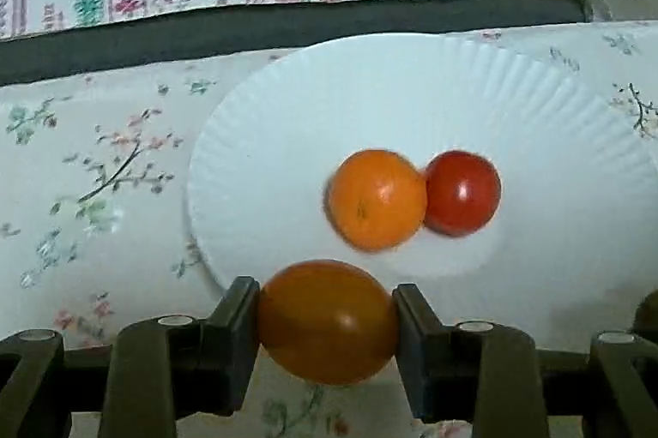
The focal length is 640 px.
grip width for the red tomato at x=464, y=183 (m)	0.033
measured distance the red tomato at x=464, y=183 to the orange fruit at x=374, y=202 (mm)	43
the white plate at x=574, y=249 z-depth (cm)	26.3
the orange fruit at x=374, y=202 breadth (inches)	1.7
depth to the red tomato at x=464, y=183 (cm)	27.3
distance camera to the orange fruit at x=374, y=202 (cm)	26.1
